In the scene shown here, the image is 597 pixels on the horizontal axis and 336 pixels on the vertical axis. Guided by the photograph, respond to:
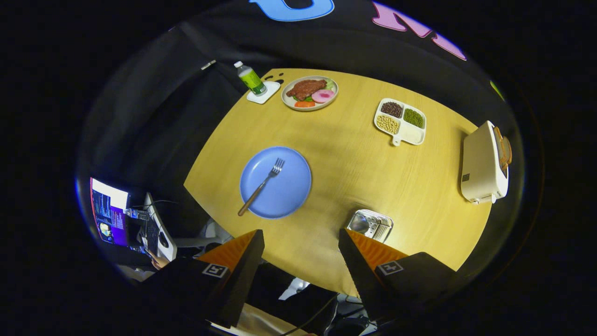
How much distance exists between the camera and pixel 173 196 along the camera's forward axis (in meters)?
0.83

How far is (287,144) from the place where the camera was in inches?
17.32

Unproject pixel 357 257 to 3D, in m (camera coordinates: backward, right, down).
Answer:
(-0.094, 0.042, 0.072)

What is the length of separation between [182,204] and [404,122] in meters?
1.46

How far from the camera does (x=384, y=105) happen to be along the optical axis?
383mm

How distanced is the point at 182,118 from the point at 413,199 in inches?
44.89

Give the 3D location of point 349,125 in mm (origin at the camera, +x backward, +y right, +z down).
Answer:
(-406, 136, -162)

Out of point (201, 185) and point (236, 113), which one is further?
point (236, 113)

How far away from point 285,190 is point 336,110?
0.32 meters

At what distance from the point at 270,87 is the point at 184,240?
5.319 ft

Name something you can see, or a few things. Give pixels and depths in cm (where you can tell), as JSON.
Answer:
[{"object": "round wooden table", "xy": [354, 177], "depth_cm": 35.9}, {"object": "white toaster", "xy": [484, 164]}, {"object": "white divided dish", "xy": [401, 121], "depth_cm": 34.7}, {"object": "blue plate", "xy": [289, 196], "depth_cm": 38.3}, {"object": "wire cutlery holder", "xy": [371, 225]}, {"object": "white coaster", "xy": [263, 92], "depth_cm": 53.2}]

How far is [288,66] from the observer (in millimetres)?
586

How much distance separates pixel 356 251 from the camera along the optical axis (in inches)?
3.89

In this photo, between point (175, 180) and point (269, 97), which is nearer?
point (269, 97)

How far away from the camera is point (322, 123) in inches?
16.96

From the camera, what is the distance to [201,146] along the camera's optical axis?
87.0cm

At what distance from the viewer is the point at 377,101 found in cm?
40.5
